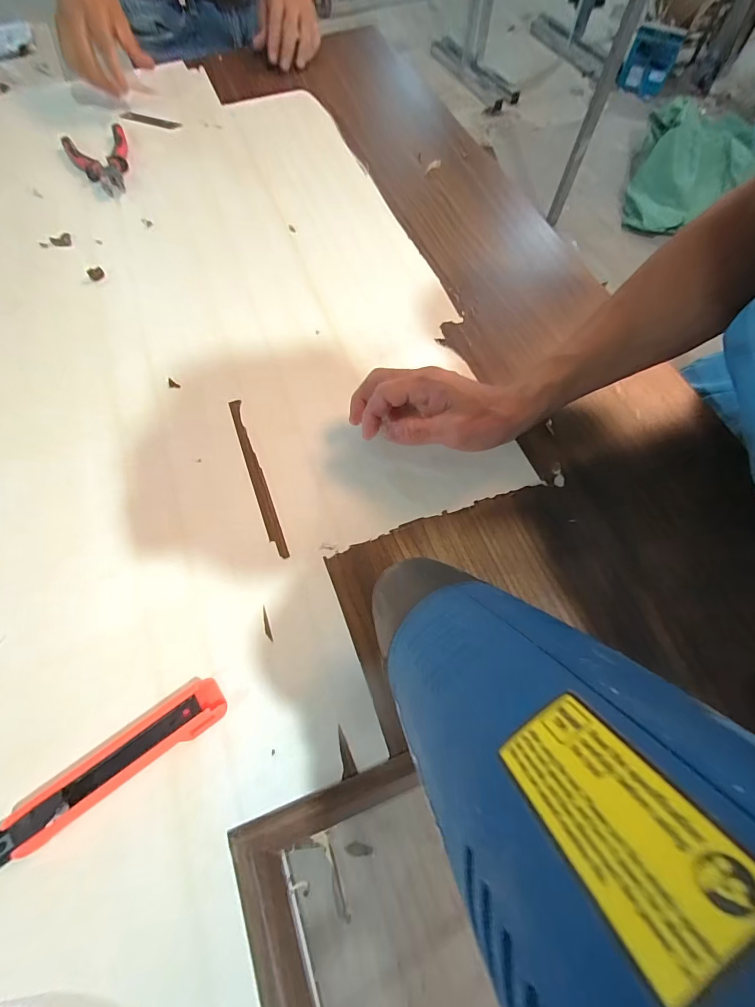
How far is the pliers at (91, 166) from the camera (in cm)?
51.9
